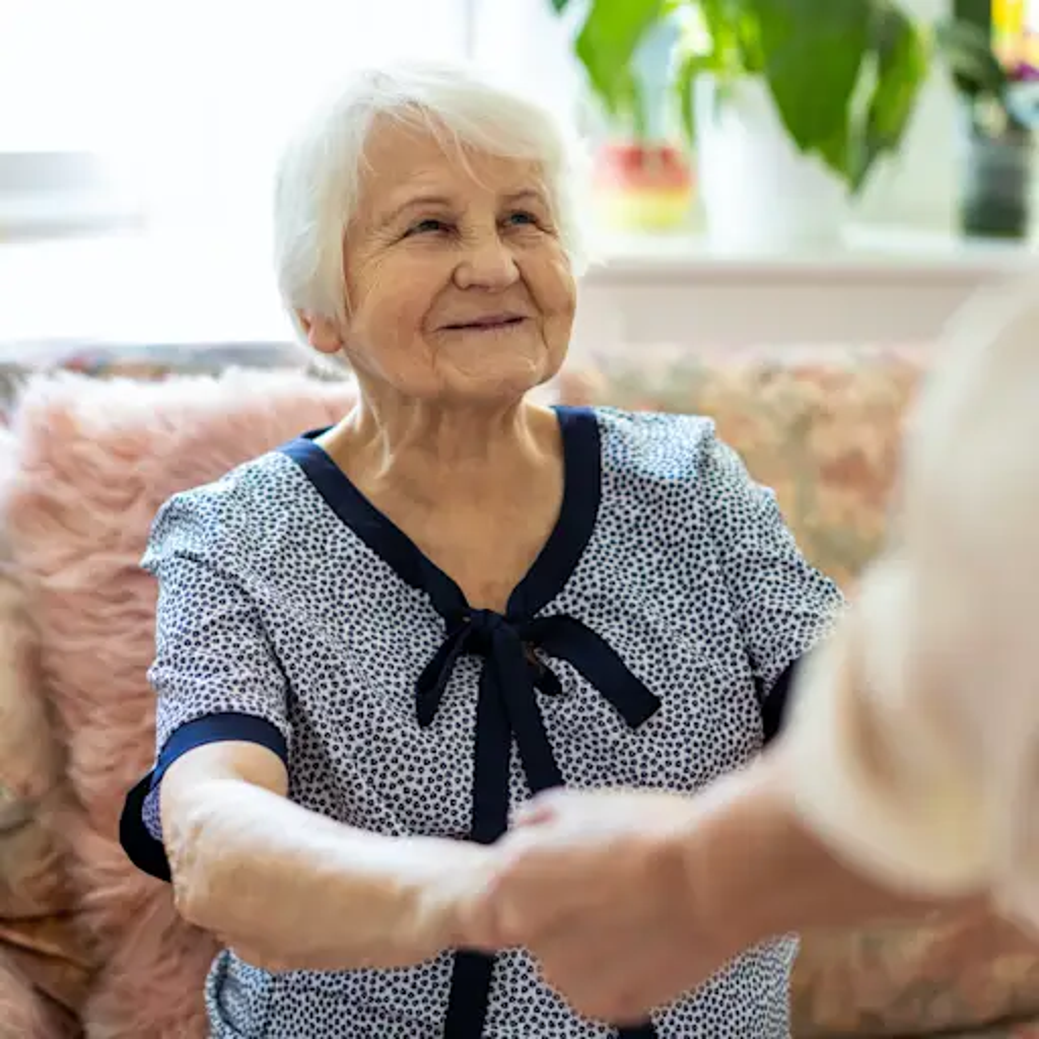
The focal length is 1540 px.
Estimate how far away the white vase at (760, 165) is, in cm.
228.3
